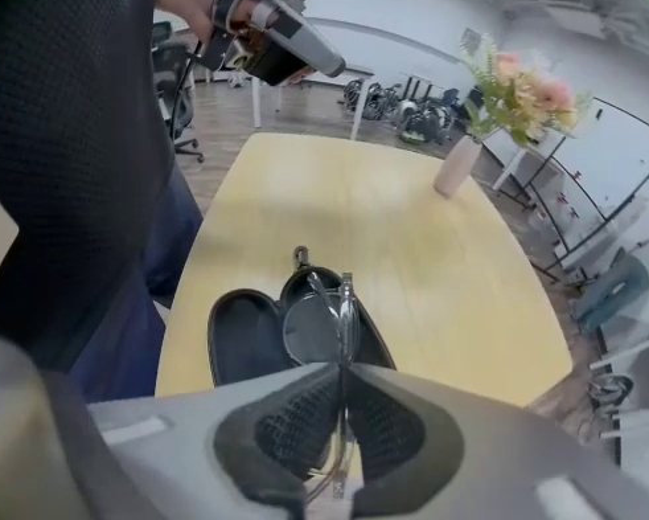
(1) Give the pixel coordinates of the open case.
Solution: (246, 338)
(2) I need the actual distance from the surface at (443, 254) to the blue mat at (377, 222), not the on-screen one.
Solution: No blue mat in view, so I can't say.
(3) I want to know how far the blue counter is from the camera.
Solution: There isn't a blue counter in this view.
